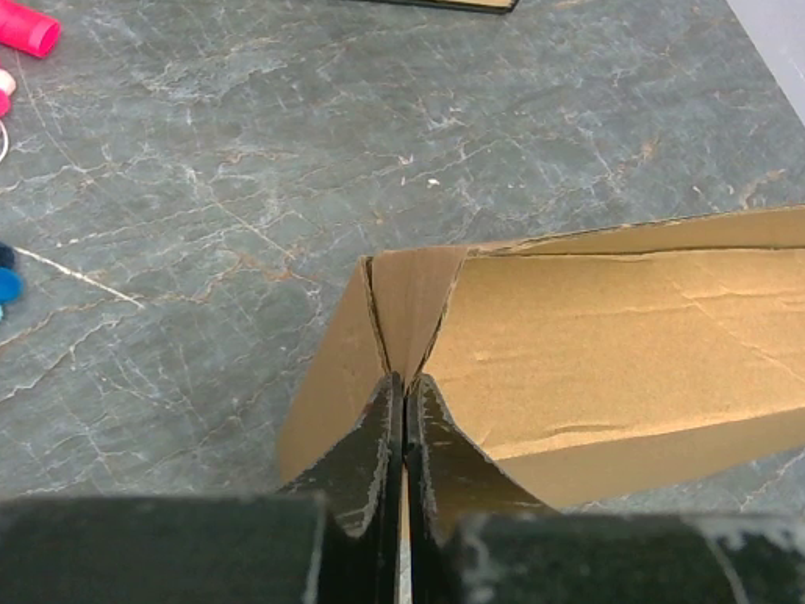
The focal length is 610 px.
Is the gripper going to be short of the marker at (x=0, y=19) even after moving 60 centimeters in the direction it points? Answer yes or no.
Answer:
No.
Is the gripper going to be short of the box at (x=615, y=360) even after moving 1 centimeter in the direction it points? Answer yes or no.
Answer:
Yes.
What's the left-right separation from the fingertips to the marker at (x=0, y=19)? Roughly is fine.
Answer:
Around 0.23 meters left.
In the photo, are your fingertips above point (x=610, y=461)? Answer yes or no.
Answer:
Yes.
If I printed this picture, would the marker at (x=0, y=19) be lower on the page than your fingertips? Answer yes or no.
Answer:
No.
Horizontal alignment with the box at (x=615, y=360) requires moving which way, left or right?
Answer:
For the box at (x=615, y=360), it's right.
